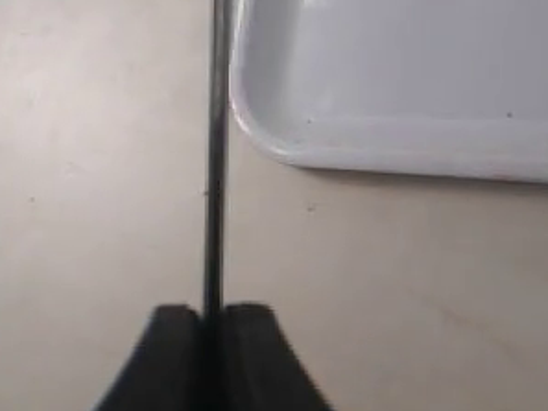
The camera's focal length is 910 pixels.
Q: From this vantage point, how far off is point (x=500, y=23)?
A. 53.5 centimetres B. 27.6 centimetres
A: B
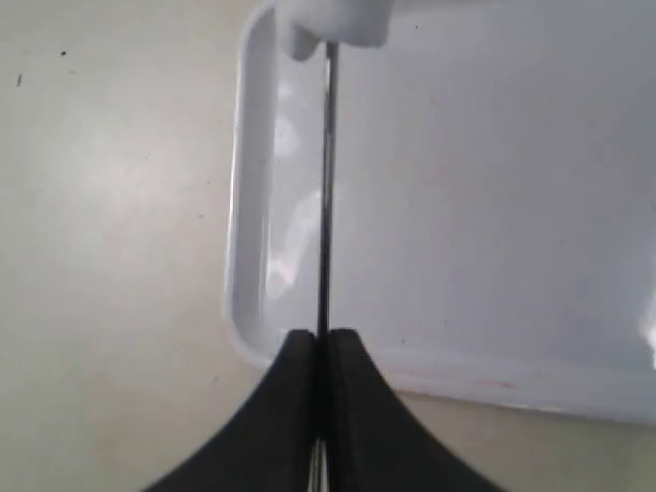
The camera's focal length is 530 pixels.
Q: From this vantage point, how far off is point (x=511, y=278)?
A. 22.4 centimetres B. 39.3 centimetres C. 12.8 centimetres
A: A
